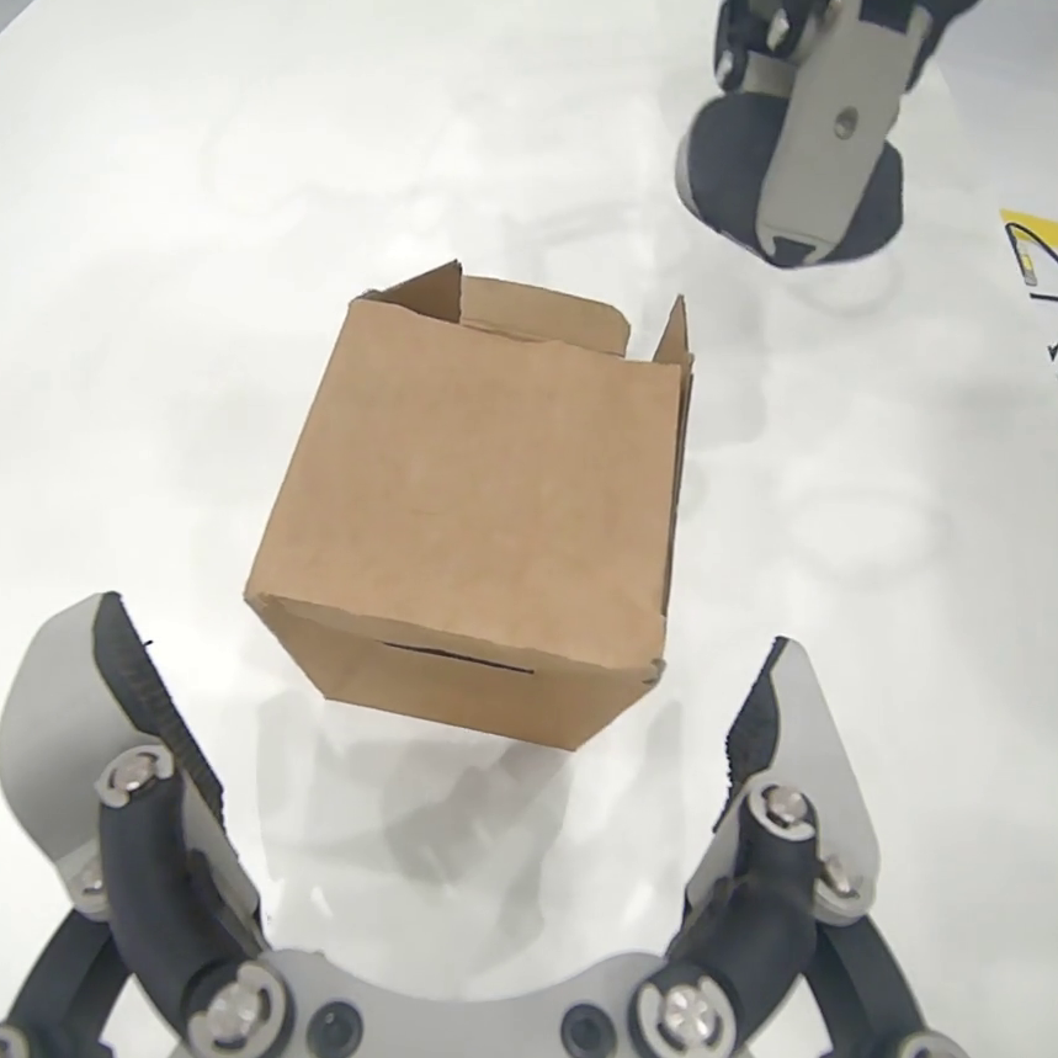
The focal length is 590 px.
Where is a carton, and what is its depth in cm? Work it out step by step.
Position in the image: (480, 512)
Edge pixels: (287, 469), (674, 533)
Size in the image = √((674 − 287)² + (533 − 469)²) = 392 px
Actual size ≈ 8.1 cm
Depth = focal length × actual size ÷ size in the image = 590 × 8.1 ÷ 392 = 12.2 cm
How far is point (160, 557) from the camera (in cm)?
19.9
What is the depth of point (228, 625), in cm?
19.1
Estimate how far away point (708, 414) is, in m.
0.234
